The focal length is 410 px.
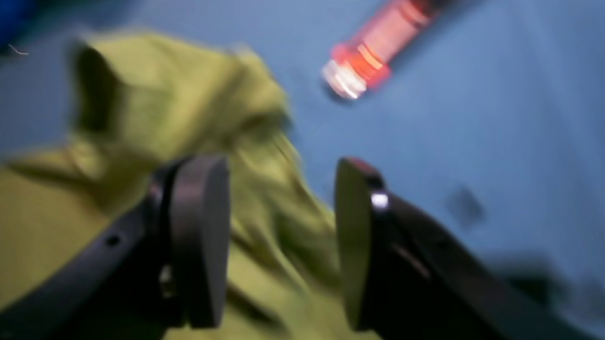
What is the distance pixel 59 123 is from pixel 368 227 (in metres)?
0.38

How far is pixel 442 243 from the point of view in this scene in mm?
81

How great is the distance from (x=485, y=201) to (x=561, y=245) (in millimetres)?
41

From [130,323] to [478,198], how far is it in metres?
0.21

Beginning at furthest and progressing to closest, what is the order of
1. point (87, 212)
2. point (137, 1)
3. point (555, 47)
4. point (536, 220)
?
point (137, 1) > point (87, 212) > point (555, 47) > point (536, 220)

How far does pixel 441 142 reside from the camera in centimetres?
25.8

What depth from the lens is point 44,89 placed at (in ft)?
1.32

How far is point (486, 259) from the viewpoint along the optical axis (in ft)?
0.73

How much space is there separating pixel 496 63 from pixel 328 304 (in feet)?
0.60

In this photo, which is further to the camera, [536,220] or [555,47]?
[555,47]

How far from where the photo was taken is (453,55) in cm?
28.3

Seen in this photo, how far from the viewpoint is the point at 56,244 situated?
0.31 meters

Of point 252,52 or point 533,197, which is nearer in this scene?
point 533,197

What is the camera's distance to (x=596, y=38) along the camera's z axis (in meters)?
0.26

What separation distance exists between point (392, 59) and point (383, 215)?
0.22 m

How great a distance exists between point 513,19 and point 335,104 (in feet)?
0.41

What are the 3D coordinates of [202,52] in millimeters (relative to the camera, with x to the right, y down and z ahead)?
(-69, -80, 284)

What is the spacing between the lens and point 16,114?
396 mm

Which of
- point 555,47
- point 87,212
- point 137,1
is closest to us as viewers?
point 555,47

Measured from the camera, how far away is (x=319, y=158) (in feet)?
0.91

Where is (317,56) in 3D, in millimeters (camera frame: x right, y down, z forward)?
(11, -85, 316)

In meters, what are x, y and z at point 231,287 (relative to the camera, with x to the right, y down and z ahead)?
(-0.042, 0.069, 0.237)

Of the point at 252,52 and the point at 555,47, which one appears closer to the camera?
the point at 555,47
